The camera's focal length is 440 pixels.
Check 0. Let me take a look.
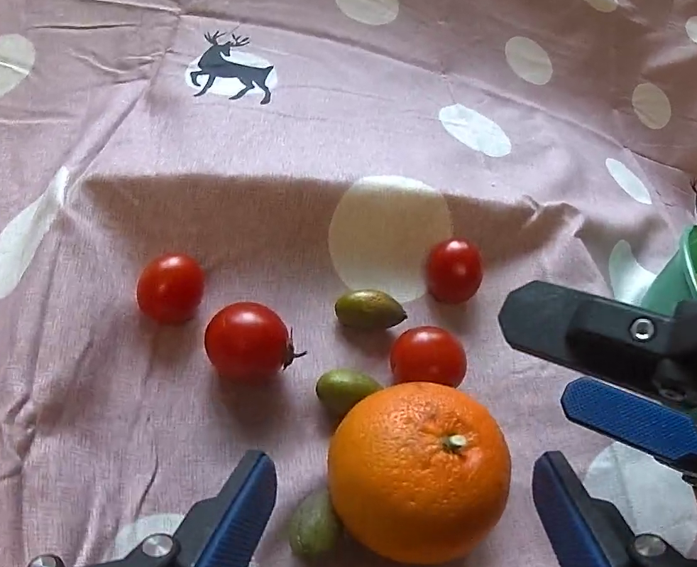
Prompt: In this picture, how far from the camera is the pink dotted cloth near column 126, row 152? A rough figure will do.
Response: 198 millimeters

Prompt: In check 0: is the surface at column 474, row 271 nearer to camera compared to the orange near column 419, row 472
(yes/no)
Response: No

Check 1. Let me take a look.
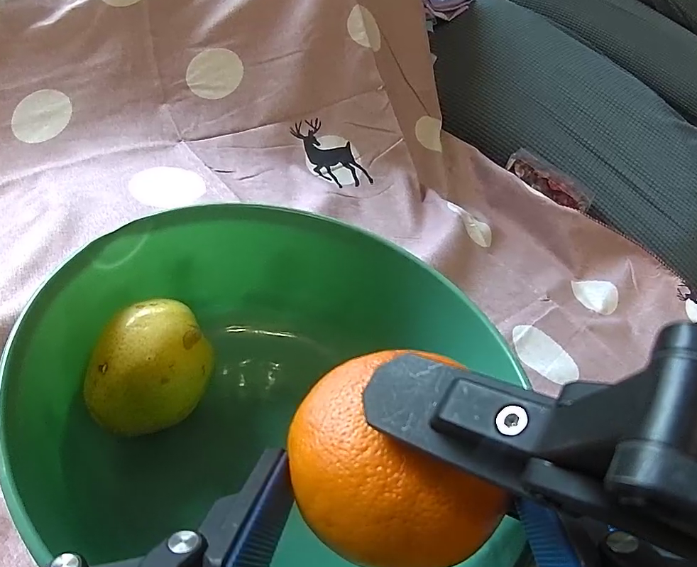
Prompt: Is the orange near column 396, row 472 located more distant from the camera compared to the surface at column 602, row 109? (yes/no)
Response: No

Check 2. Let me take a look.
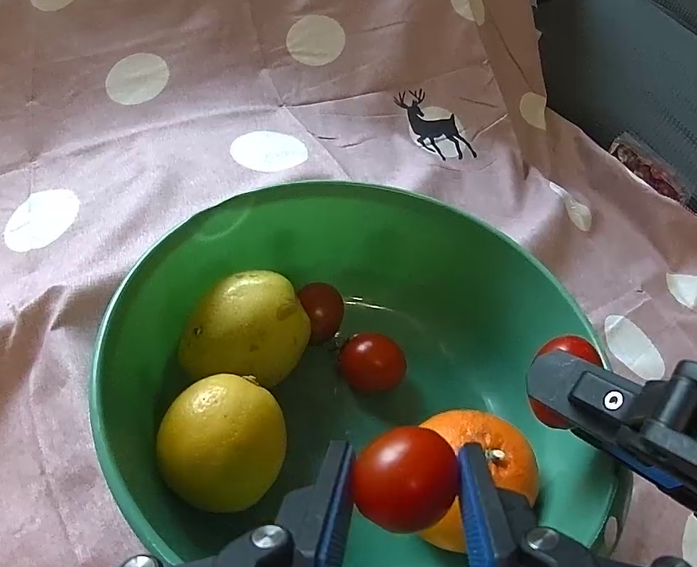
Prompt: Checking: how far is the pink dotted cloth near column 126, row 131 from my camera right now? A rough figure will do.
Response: 348 millimeters

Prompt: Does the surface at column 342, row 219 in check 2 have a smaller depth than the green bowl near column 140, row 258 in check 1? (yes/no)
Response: No

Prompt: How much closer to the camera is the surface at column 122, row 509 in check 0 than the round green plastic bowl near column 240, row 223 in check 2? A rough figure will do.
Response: 80 millimeters

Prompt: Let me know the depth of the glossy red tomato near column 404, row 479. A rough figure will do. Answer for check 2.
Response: 95 millimeters

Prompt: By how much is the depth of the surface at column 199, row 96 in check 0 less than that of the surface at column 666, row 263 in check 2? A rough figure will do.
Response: 176 millimeters

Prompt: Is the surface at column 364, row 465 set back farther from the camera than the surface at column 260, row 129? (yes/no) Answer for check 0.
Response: No

